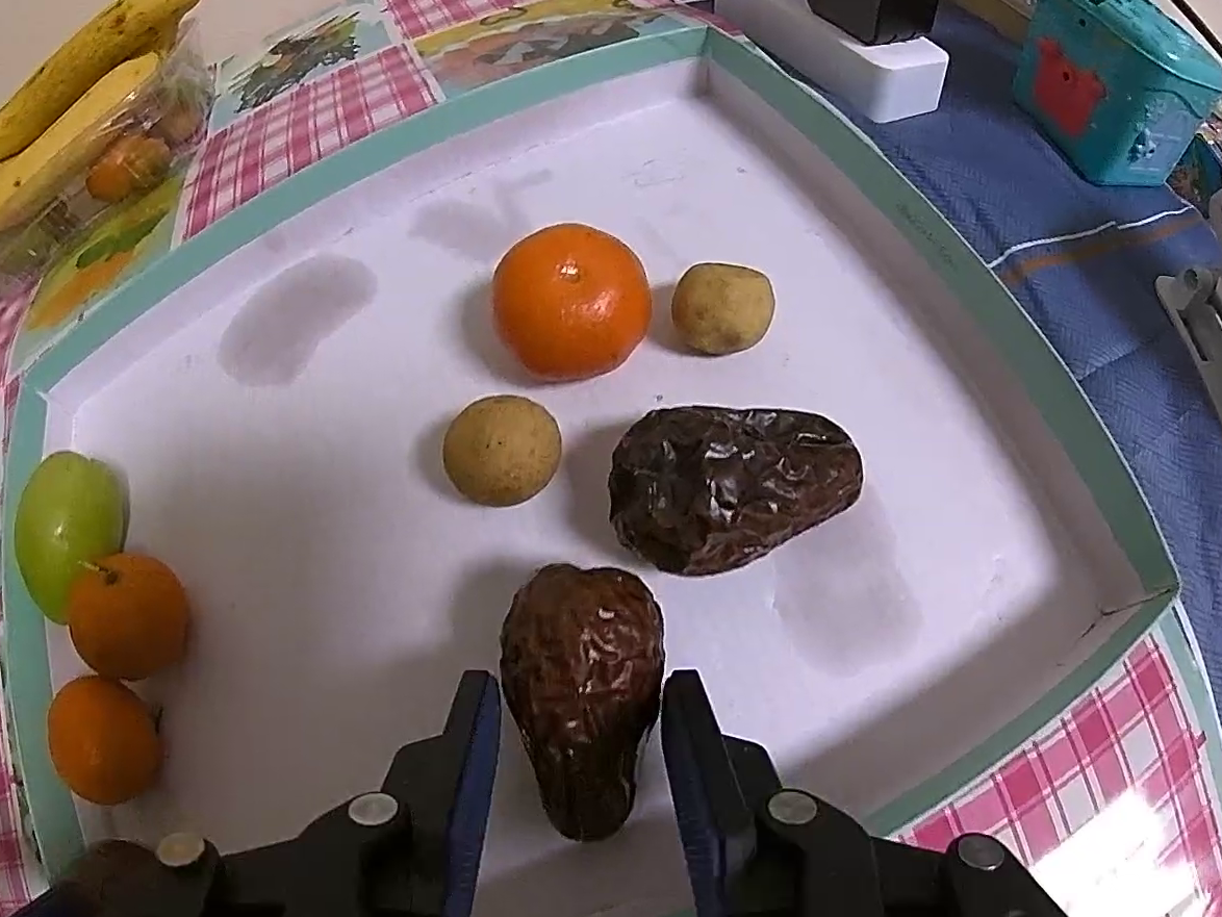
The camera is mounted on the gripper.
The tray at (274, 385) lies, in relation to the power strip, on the left side of it in the image.
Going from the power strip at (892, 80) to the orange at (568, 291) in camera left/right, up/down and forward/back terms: 0.12 m to the left, 0.12 m down and 0.04 m back.
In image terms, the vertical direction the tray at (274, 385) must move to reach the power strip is up.
